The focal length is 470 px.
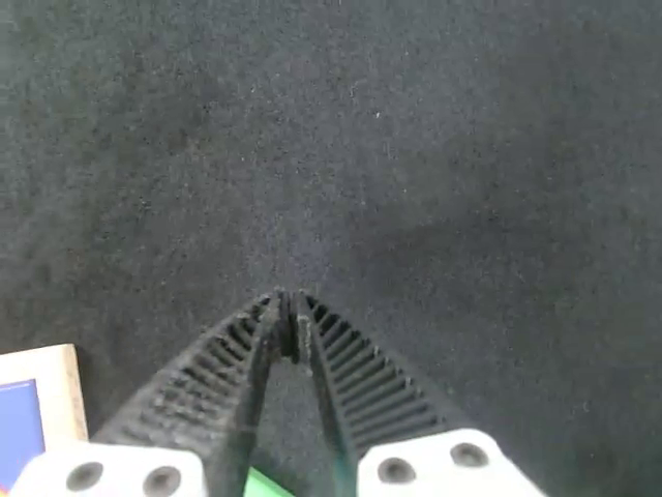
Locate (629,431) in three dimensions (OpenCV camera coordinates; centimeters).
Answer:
(11.2, 7.0, 17.3)

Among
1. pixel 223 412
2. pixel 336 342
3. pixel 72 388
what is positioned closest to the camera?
pixel 223 412

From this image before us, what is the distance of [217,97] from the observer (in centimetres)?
17.8

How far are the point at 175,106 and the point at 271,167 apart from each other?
1.68 inches

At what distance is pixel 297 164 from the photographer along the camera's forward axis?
0.580 ft

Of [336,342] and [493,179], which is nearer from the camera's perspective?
[336,342]

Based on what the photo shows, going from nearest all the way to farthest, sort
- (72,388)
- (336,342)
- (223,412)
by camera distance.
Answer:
(223,412), (336,342), (72,388)

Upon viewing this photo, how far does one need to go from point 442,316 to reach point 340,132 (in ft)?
0.259

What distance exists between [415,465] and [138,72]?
0.166 metres

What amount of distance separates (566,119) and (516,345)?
8.8cm

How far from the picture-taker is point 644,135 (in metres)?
0.183

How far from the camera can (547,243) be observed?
0.178 meters

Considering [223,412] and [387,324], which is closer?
[223,412]

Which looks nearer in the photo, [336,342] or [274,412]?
[336,342]

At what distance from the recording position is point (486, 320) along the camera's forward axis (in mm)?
175

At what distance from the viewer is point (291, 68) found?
0.180 metres

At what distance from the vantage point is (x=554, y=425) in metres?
0.172

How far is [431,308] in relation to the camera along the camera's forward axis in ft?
0.572

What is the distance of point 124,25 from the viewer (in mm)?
179

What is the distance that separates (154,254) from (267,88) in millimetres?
75

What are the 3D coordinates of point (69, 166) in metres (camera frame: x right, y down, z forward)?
(-0.094, -0.028, 0.174)

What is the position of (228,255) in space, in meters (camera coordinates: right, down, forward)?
(-0.036, 0.005, 0.173)

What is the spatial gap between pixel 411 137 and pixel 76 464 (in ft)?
0.486
